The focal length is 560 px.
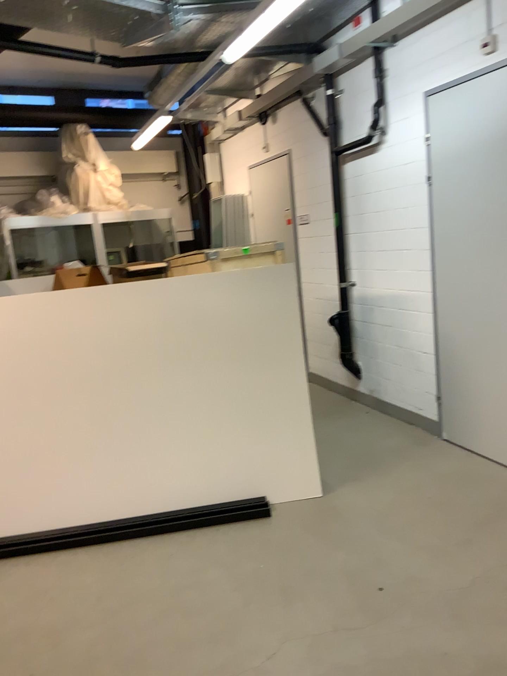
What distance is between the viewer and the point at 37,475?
3.23 m

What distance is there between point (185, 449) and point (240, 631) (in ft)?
4.00

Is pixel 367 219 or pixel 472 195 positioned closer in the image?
pixel 472 195

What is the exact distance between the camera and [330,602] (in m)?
2.37

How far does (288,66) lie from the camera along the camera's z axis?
16.0ft

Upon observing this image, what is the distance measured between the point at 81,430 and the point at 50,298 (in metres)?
0.79

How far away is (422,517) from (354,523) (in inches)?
14.2

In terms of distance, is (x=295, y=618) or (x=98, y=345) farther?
(x=98, y=345)

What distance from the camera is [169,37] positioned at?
11.8ft

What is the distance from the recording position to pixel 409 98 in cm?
383

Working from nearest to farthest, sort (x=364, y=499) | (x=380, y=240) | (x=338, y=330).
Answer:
(x=364, y=499)
(x=380, y=240)
(x=338, y=330)

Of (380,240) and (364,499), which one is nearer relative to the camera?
(364,499)

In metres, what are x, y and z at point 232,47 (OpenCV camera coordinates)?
(-0.13, -1.80, 3.57)

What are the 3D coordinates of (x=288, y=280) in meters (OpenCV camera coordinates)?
(0.21, -0.30, 3.28)

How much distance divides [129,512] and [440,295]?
2.38 metres

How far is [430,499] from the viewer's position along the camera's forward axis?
3.14 m

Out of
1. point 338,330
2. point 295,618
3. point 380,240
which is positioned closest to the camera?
point 295,618

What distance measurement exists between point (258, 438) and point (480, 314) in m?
1.57

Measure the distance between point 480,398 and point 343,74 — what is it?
107 inches

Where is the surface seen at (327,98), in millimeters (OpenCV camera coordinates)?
(620, -1921, 4629)

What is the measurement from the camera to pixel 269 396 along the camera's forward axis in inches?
131

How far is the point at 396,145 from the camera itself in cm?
399

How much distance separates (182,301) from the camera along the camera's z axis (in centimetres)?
326
